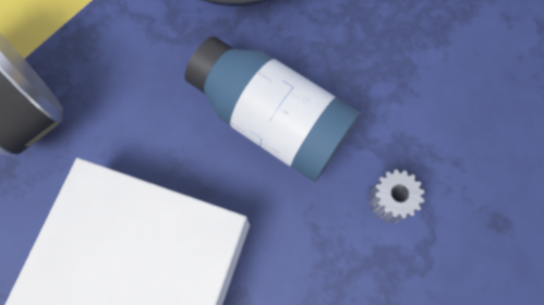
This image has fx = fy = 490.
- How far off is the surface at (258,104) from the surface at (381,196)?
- 76 mm
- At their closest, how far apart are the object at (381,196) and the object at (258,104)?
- 26 mm
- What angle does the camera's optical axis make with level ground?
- 75 degrees
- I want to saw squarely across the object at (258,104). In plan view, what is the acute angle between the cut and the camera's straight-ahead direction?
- 35 degrees
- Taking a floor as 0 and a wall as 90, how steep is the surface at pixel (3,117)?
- 65 degrees
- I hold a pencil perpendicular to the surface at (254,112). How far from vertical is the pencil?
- 39 degrees
